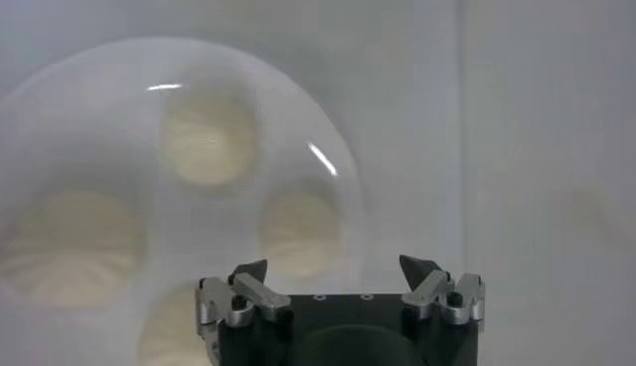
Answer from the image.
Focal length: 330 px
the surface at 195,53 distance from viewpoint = 262 millimeters
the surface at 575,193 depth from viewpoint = 342 millimeters
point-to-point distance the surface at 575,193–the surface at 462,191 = 123 millimeters
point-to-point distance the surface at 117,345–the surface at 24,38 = 235 millimeters
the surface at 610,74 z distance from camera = 323 millimeters
